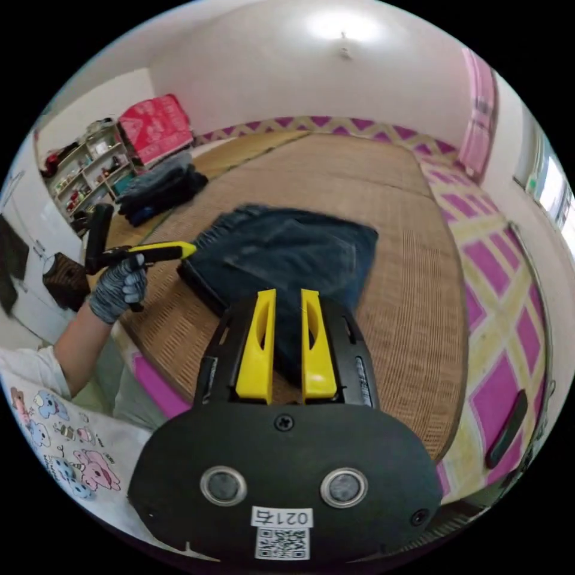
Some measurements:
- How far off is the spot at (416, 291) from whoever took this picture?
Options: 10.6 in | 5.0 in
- 10.6 in
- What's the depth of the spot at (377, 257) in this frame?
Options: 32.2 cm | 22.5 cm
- 32.2 cm
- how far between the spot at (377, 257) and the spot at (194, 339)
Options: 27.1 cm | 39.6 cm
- 39.6 cm
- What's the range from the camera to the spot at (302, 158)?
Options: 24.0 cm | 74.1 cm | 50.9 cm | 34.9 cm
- 74.1 cm
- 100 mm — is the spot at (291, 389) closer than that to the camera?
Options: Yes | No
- No
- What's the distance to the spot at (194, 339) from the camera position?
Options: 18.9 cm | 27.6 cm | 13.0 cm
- 27.6 cm
